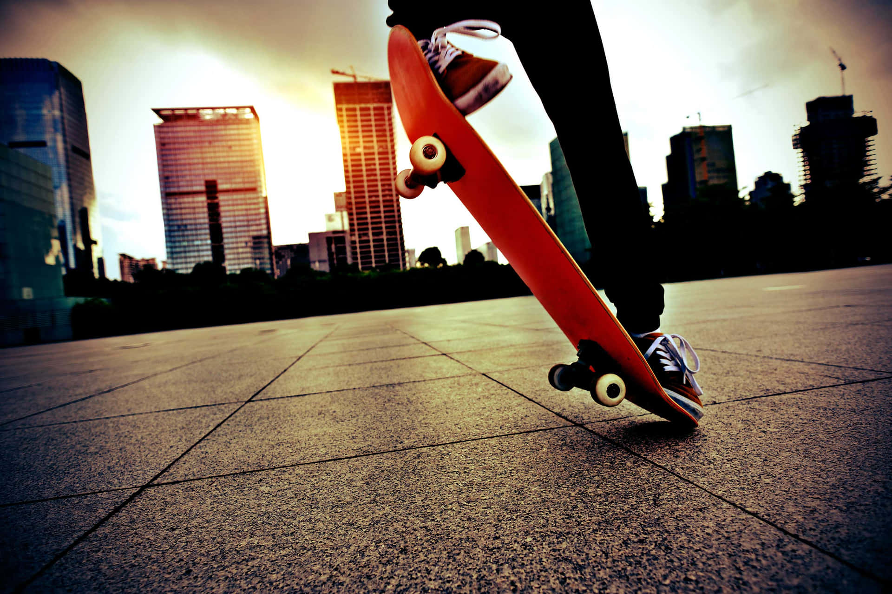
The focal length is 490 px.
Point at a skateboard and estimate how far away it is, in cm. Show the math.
Pixel: (518, 237)
Opposite edges: (387, 47), (690, 425)
Apparent size = sqrt((690 - 387)**2 + (425 - 47)**2) = 484 px
True size ~ 80.1 cm
Depth = focal length * true size / apparent size = 490 * 80.1 / 484 = 81.1 cm
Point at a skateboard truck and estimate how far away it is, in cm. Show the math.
Pixel: (590, 375)
Opposite edges: (558, 363), (624, 390)
Apparent size = sqrt((624 - 558)**2 + (390 - 363)**2) = 71 px
True size ~ 11.0 cm
Depth = focal length * true size / apparent size = 490 * 11.0 / 71 = 75.9 cm
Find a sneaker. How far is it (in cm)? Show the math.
Pixel: (465, 66)
Opposite edges: (444, 27), (484, 103)
Apparent size = sqrt((484 - 444)**2 + (103 - 27)**2) = 86 px
True size ~ 14.4 cm
Depth = focal length * true size / apparent size = 490 * 14.4 / 86 = 82.0 cm
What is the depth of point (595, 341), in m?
0.78
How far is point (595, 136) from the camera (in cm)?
79.2
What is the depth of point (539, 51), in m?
0.80
